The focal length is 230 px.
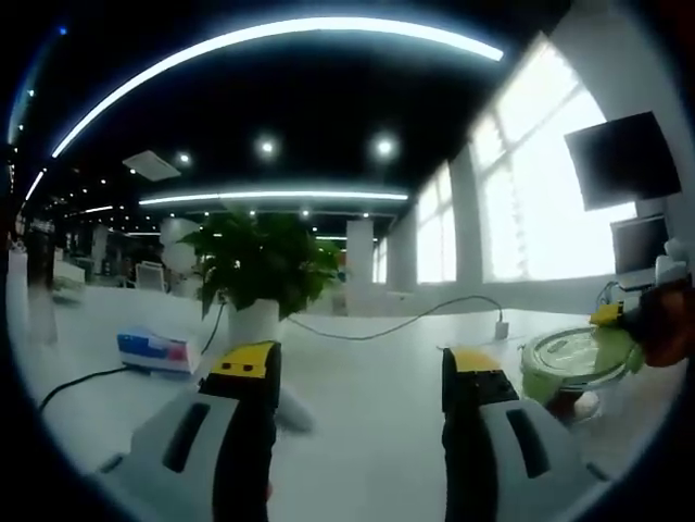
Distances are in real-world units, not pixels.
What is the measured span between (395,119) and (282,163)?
1.978m

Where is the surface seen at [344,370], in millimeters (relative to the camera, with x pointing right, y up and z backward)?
(-21, -226, -393)

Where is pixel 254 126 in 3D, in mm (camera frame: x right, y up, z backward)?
(-1424, 1738, -2658)

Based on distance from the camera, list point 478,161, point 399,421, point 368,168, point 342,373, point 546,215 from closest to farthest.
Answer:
point 399,421 < point 342,373 < point 546,215 < point 478,161 < point 368,168

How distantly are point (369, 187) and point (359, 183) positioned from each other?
0.221m

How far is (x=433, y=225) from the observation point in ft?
11.831

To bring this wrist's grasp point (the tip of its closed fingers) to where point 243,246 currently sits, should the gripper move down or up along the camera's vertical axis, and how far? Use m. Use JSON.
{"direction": "up", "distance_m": 0.058}

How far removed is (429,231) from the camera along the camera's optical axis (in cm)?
381.5

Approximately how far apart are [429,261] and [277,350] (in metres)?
3.818

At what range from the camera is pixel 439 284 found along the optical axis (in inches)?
127.54

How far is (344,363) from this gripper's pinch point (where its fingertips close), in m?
0.357

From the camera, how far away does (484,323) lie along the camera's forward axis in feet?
2.722

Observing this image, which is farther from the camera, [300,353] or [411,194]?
[411,194]

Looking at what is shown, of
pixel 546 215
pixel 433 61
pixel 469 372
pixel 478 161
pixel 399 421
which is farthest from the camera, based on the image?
pixel 478 161

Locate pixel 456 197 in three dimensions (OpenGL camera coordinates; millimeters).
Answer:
(1365, 723, -2853)

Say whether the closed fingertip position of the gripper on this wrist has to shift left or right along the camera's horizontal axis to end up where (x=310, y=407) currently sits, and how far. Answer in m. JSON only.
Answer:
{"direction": "left", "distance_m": 0.057}

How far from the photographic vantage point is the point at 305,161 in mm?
3527

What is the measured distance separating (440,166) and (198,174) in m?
4.436

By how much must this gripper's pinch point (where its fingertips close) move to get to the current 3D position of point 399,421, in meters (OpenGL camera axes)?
(0.053, -0.151, -0.088)

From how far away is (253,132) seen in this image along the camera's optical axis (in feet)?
9.043

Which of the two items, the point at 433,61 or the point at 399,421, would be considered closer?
the point at 399,421

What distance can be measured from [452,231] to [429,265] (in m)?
0.898

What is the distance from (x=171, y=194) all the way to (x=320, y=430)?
214.39 inches

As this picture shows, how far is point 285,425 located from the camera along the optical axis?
18.2cm

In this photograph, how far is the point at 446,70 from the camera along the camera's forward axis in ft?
5.825

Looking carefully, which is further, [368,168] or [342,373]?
[368,168]

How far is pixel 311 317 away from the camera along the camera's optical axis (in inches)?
42.12
